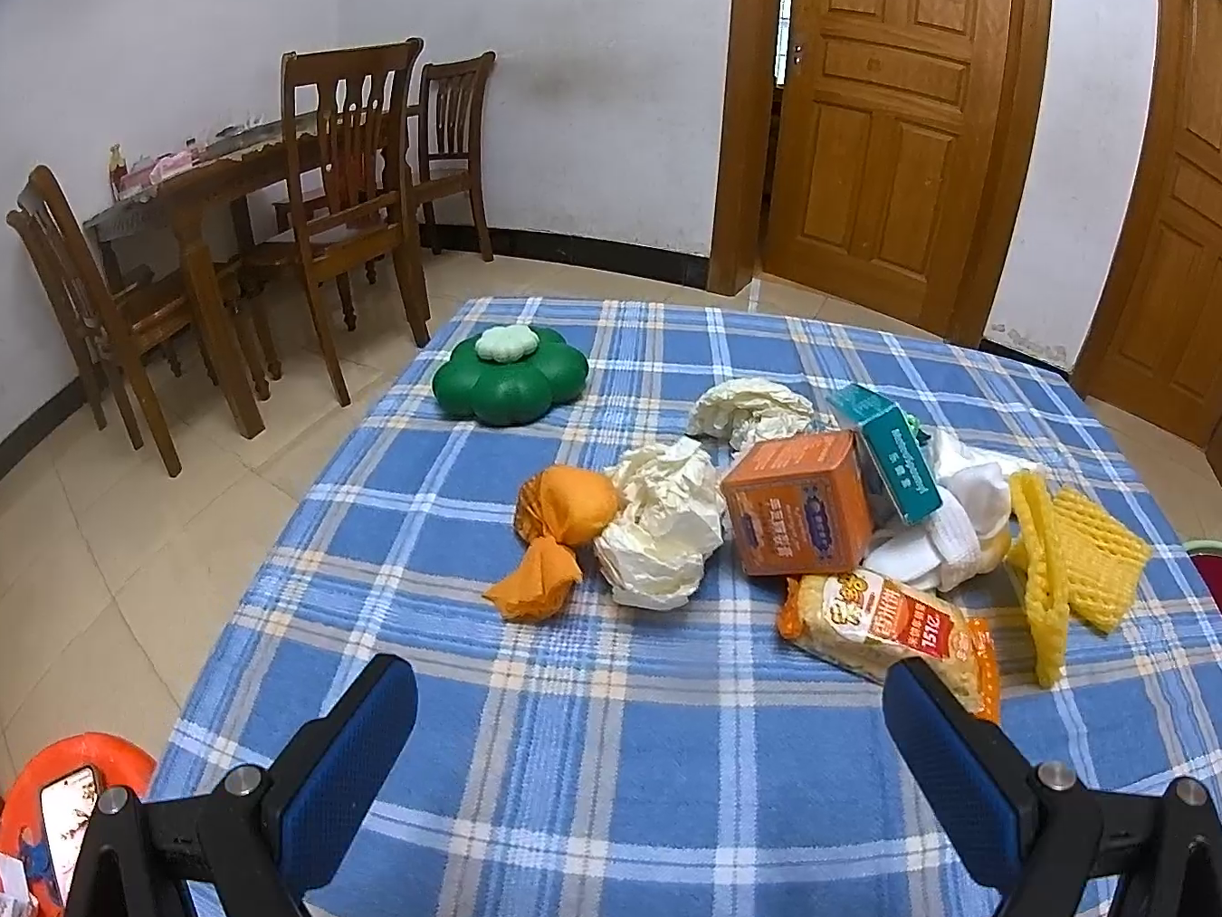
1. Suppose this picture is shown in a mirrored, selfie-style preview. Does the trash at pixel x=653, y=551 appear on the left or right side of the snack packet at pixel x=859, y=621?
right
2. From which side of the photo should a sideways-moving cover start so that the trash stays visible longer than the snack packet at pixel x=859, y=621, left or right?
right
